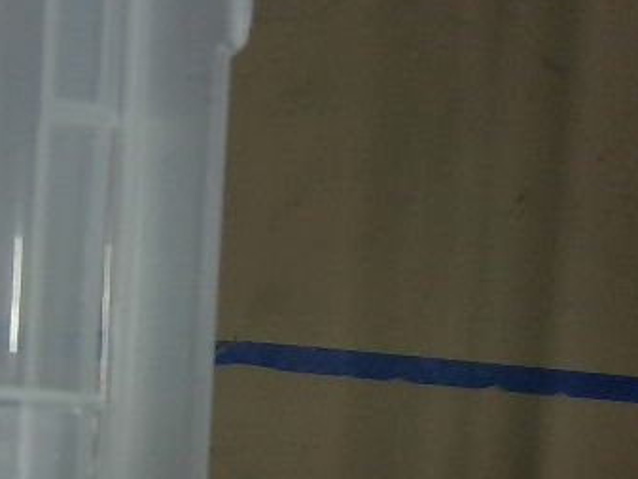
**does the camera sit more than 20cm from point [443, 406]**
Yes.

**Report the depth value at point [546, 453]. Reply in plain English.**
The depth of point [546, 453] is 33.0cm.

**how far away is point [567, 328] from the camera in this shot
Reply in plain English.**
Point [567, 328] is at a depth of 32.7cm.

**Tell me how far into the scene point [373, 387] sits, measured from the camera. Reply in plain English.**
The depth of point [373, 387] is 32.3cm.

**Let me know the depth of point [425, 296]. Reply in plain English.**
Along the camera's viewing axis, point [425, 296] is 32.2cm out.

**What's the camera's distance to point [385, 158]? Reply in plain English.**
In camera coordinates, point [385, 158] has a depth of 31.7cm.

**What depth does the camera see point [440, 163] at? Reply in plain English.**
The distance from the camera to point [440, 163] is 31.8cm.

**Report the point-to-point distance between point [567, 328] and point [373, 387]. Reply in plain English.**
As the crow flies, point [567, 328] to point [373, 387] is 7.4cm.

